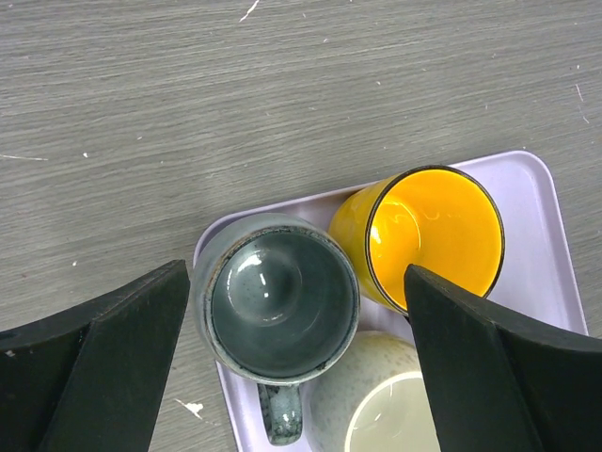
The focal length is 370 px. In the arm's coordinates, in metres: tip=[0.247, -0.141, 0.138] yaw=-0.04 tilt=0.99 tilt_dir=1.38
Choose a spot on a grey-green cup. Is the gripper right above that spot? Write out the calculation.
Grey-green cup: pixel (277, 301)
Going straight down, the gripper lands at: (259, 265)
Gap right in the picture ≈ 0.013 m
Gap up in the picture ≈ -0.025 m
Picture right, in the arm's axes = (cos(yaw), sin(yaw)) = (cos(-0.04), sin(-0.04)) = (0.999, -0.040)
Picture up, in the arm's axes = (-sin(yaw), cos(yaw)) = (0.040, 0.999)
Move = gap right × picture right + gap up × picture up = 0.013 × (0.999, -0.040) + (-0.025) × (0.040, 0.999) = (0.012, -0.025) m
New position = tip + move = (0.247, -0.141) + (0.012, -0.025) = (0.259, -0.166) m
Distance to move = √(0.012² + (-0.025)²) = 0.028 m
Lined up (within 0.02 m)? 0.028 ≥ 0.02, so no
